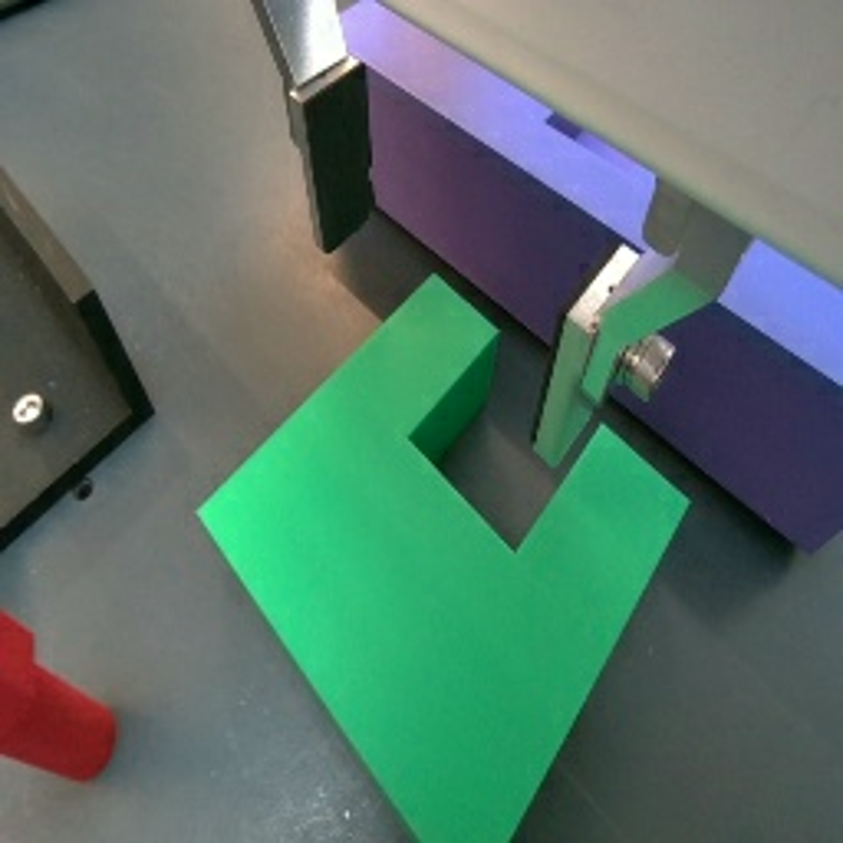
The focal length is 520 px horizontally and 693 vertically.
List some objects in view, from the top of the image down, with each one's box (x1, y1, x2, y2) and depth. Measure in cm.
purple block: [346, 3, 843, 550]; 18.0 cm
black plate: [0, 171, 151, 550]; 19.9 cm
green notched block: [201, 280, 685, 843]; 12.6 cm
red plastic part: [0, 612, 115, 780]; 11.7 cm

